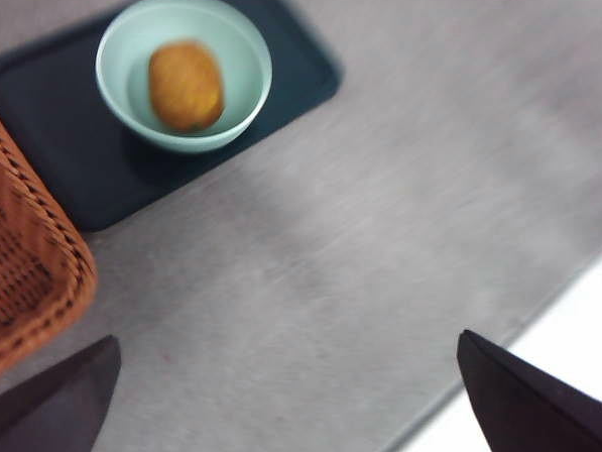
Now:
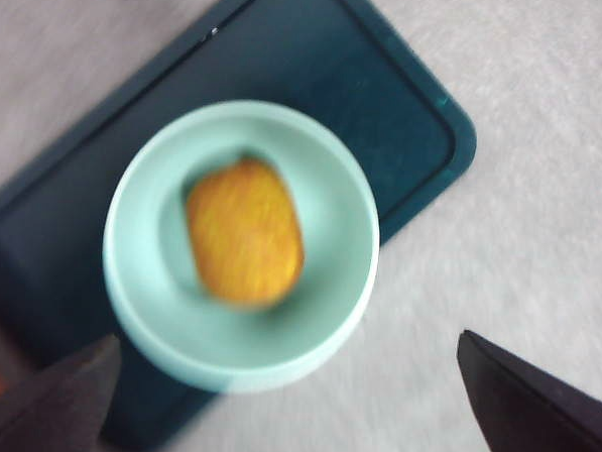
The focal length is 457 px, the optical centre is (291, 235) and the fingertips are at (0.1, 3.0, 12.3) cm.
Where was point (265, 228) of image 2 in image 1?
[200, 70]
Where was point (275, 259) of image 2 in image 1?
[204, 90]
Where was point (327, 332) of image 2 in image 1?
[224, 129]
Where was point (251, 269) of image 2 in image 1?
[188, 91]
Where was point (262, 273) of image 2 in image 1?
[195, 96]
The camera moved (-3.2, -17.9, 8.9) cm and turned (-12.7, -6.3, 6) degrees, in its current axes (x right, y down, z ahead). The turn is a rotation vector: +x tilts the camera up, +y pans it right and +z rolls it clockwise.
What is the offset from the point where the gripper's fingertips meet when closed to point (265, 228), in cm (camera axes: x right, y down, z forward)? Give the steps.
Same point in image 1: (200, 70)
Lens distortion: small
Corrected for the turn = (200, 70) rotated by (12.7, 6.3, -6) degrees = (220, -43)
Parallax in y = -43 - 228 = -271 px
Pixels from centre = -43 - 235 = -278 px
Depth = (focal length * move down - pixels from centre * move ahead) / parallax = (457 * (-17.9) - (-278) * 8.9) / (-271) = (-8180.3 - (-2474.2)) / (-271) = -5706.1 / (-271) = 21.1 cm
Right of the camera = (x - centre x) * depth / focal length = (265 - 291) * 21.1 / 457 = -1.2 cm
Down from the camera = (y - centre y) * depth / focal length = (228 - 235) * 21.1 / 457 = -0.3 cm
Offset = (right, down, depth) - fingertips = (-1.2, -0.3, 21.1) - (0.1, 3.0, 12.3) = (-1.3, -3.3, 8.8) cm
Would closing now pinch that exact spot? no
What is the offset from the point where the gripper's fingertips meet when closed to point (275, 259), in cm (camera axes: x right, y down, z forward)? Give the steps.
Same point in image 1: (204, 90)
Lens distortion: small
Corrected for the turn = (204, 90) rotated by (12.7, 6.3, -6) degrees = (228, -20)
Parallax in y = -20 - 259 = -279 px
Pixels from centre = -20 - 235 = -255 px
Depth = (focal length * move down - pixels from centre * move ahead) / parallax = (457 * (-17.9) - (-255) * 8.9) / (-279) = (-8180.3 - (-2269.5)) / (-279) = -5910.8 / (-279) = 21.2 cm
Right of the camera = (x - centre x) * depth / focal length = (275 - 291) * 21.2 / 457 = -0.7 cm
Down from the camera = (y - centre y) * depth / focal length = (259 - 235) * 21.2 / 457 = 1.1 cm
Offset = (right, down, depth) - fingertips = (-0.7, 1.1, 21.2) - (0.1, 3.0, 12.3) = (-0.8, -1.9, 8.9) cm
Would closing now pinch that exact spot? no
